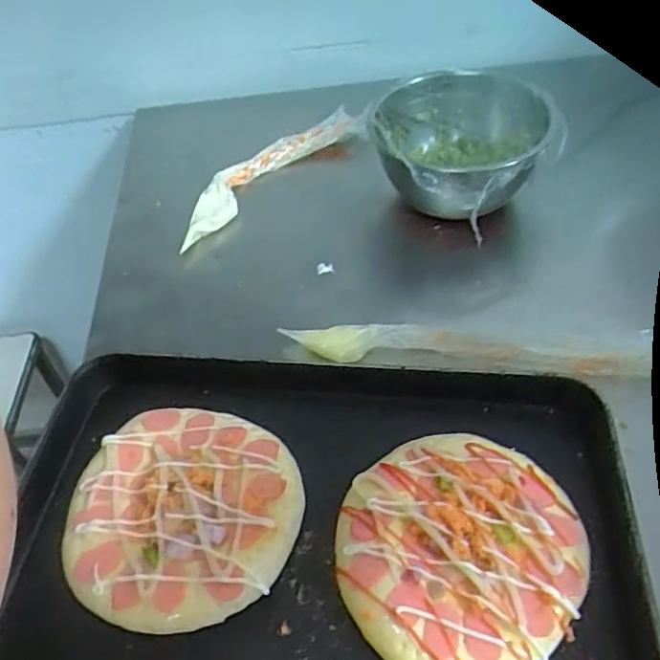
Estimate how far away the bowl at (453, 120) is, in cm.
62.6
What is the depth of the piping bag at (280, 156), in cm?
69.1
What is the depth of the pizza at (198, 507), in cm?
41.2
